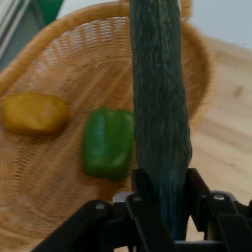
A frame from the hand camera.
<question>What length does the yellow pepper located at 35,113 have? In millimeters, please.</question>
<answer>87 millimeters.</answer>
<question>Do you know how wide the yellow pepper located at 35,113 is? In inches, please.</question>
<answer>2.2 inches.</answer>
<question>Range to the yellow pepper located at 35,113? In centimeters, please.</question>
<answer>42.9 centimeters.</answer>
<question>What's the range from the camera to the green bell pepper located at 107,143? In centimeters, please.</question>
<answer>38.2 centimeters.</answer>
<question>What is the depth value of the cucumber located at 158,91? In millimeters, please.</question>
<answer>175 millimeters.</answer>
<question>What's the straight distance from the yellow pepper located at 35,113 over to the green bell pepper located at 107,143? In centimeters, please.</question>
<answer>10.9 centimeters.</answer>
